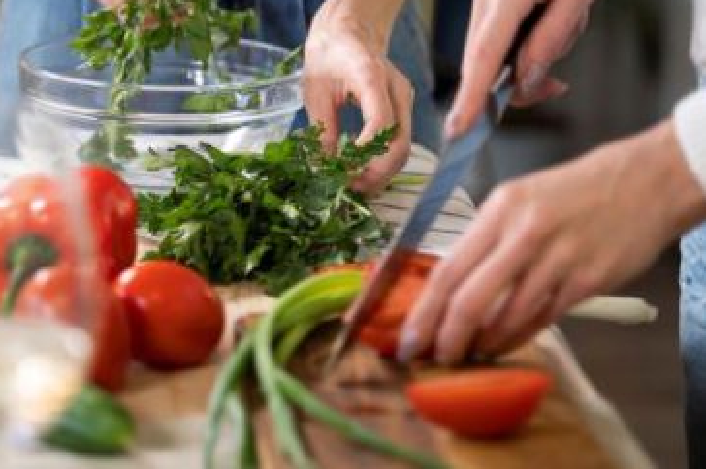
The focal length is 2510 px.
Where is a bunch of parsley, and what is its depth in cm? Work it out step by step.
Pixel: (266, 210)
Opposite edges: (142, 223), (363, 198)
Size in the image = sqrt((363 - 142)**2 + (223 - 198)**2) = 222 px
Actual size ~ 15.1 cm
Depth = focal length * actual size / size in the image = 2510 * 15.1 / 222 = 170.7 cm
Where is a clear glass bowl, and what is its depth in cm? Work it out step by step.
Pixel: (165, 103)
Opposite edges: (24, 99), (301, 103)
Size in the image = sqrt((301 - 24)**2 + (103 - 99)**2) = 277 px
Actual size ~ 20.4 cm
Depth = focal length * actual size / size in the image = 2510 * 20.4 / 277 = 184.9 cm
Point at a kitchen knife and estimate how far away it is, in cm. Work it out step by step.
Pixel: (433, 196)
Opposite edges: (328, 367), (542, 6)
Size in the image = sqrt((542 - 328)**2 + (367 - 6)**2) = 420 px
Actual size ~ 25.9 cm
Depth = focal length * actual size / size in the image = 2510 * 25.9 / 420 = 154.8 cm
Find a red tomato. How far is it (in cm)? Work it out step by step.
Pixel: (480, 400)
Opposite edges: (412, 404), (547, 390)
Size in the image = sqrt((547 - 412)**2 + (404 - 390)**2) = 136 px
Actual size ~ 7.6 cm
Depth = focal length * actual size / size in the image = 2510 * 7.6 / 136 = 140.3 cm
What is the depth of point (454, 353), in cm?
146.5
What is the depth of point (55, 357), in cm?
126.5
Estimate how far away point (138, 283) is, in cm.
153.7
